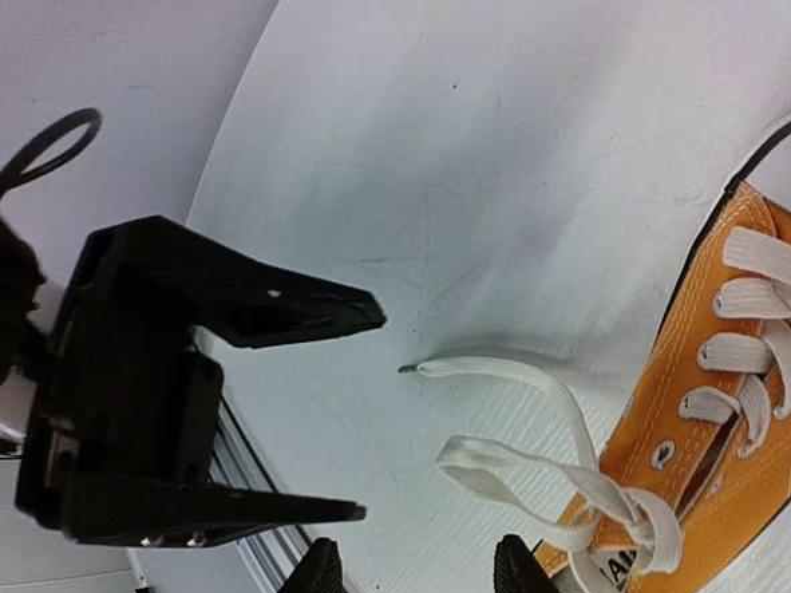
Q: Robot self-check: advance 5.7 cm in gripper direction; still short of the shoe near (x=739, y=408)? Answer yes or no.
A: no
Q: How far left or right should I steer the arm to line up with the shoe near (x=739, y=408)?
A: right 90 mm
